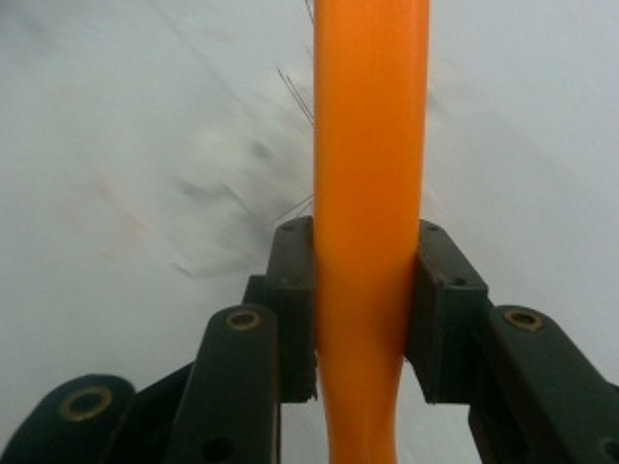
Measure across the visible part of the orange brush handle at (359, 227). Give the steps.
True size ≈ 2.1 cm
Endpoints: (314, 226), (418, 230)
Apparent size = √((418 - 314)² + (230 - 226)²) = 104 px
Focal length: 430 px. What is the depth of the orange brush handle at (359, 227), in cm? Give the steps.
Distance from the camera = focal length · true size / apparent size = 430 · 2.1 / 104 = 8.7 cm
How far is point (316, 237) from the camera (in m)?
0.089
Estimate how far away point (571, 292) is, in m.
0.204
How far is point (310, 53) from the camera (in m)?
0.267
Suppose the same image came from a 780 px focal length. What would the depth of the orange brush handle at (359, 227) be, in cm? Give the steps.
Distance from the camera = focal length · true size / apparent size = 780 · 2.1 / 104 = 15.8 cm
